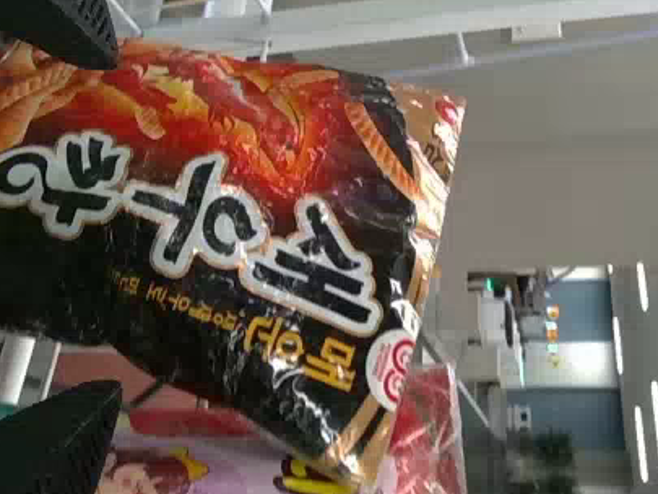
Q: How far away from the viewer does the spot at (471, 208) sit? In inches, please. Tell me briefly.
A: Along the camera's viewing axis, the spot at (471, 208) is 67.2 inches out.
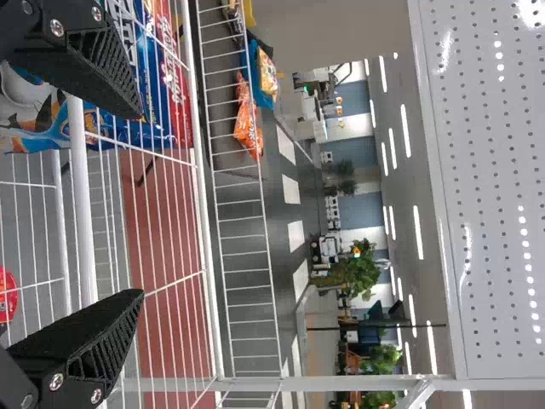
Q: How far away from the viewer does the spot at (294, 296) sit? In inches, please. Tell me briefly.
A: Along the camera's viewing axis, the spot at (294, 296) is 221.5 inches out.
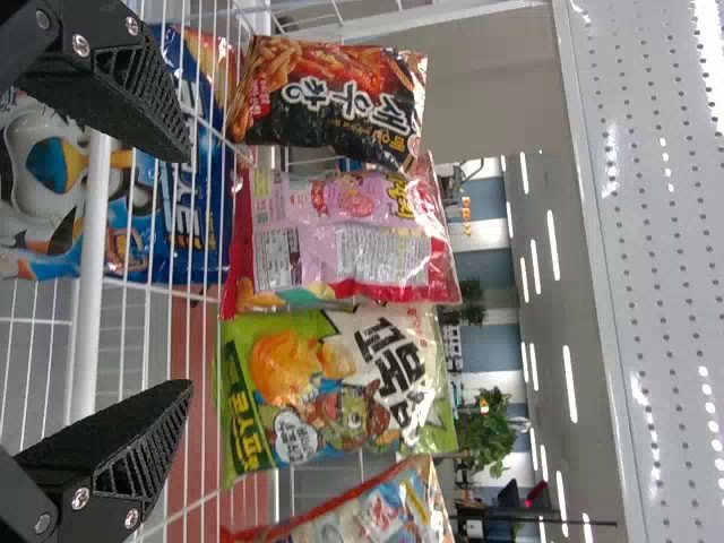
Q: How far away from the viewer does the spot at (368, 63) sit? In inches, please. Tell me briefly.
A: Along the camera's viewing axis, the spot at (368, 63) is 19.0 inches out.
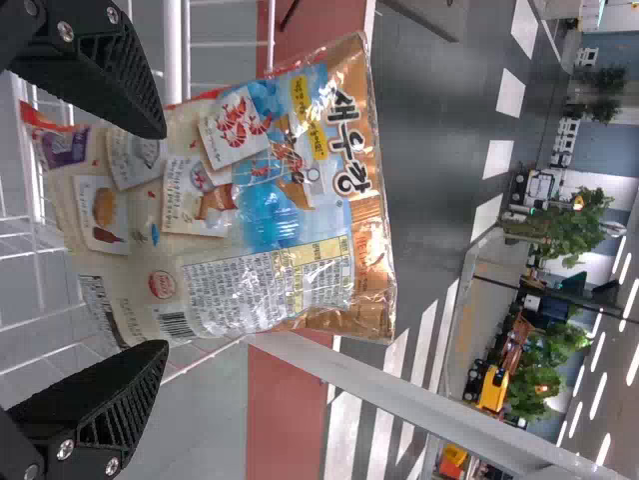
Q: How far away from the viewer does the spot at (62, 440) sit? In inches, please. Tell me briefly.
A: Along the camera's viewing axis, the spot at (62, 440) is 3.8 inches out.
